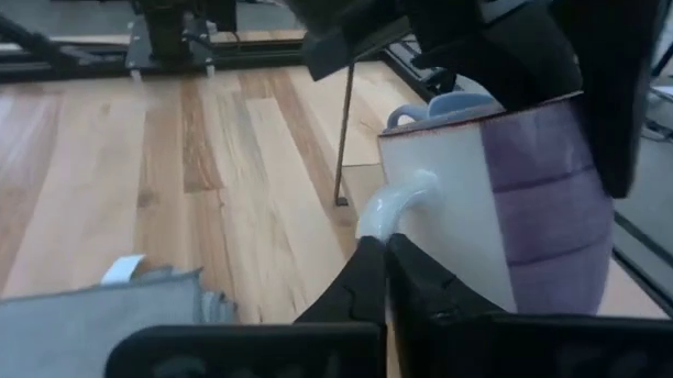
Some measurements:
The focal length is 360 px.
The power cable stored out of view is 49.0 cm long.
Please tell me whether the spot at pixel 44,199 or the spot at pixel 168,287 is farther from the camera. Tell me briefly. It would be the spot at pixel 44,199.
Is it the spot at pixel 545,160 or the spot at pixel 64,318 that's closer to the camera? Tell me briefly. The spot at pixel 545,160 is closer.
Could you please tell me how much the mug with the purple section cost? I'm sorry, but I can't tell the mug's price from this photo.
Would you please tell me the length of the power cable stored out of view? The power cable stored out of view is 49.0 cm long.
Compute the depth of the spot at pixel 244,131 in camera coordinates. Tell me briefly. It's 45.7 cm away.
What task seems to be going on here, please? Handling a mug with grippers
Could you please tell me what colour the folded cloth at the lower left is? Grey
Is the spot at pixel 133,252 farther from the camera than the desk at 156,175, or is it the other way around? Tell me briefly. The desk at 156,175 sits farther back.
